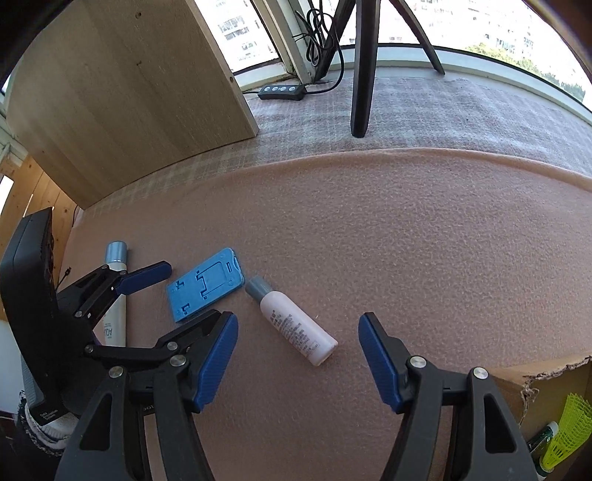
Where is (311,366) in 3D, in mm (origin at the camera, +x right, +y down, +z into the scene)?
(9, 72, 139)

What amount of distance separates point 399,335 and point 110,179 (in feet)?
1.593

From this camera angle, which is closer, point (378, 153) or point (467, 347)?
point (467, 347)

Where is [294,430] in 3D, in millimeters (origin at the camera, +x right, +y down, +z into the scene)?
(-2, 121, 126)

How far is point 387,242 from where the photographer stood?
5.86 inches

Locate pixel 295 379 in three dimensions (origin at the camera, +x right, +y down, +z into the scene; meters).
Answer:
(-0.001, 0.083, 0.139)

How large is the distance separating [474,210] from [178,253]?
26.7 centimetres

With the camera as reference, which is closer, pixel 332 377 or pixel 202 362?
pixel 202 362

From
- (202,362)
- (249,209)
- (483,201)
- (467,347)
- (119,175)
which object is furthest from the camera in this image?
(119,175)

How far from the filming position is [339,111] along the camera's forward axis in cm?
20.7

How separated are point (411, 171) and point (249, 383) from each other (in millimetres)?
206

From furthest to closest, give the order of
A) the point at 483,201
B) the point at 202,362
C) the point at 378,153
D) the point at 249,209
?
the point at 249,209, the point at 378,153, the point at 483,201, the point at 202,362

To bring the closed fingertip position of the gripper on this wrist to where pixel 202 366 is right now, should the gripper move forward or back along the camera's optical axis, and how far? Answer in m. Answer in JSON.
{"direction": "back", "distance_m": 0.057}

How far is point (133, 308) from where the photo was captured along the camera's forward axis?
0.210m

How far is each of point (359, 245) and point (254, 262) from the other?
80 millimetres

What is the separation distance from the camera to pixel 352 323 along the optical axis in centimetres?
14.0

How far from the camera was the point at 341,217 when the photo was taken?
165mm

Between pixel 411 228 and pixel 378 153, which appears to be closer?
pixel 411 228

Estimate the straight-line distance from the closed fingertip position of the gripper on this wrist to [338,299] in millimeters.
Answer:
33

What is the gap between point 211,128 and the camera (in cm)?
22.1

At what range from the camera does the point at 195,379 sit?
0.218 feet

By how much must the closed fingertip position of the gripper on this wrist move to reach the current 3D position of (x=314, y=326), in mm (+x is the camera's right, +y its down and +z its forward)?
(9, 5, 2)

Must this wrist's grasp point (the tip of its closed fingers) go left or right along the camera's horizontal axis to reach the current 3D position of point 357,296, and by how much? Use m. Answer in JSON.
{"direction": "right", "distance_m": 0.038}

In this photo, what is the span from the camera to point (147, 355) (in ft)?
0.354

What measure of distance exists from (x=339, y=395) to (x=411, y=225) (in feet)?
0.414

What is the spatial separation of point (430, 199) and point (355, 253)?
0.073m

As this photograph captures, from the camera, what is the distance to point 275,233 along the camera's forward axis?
0.179m
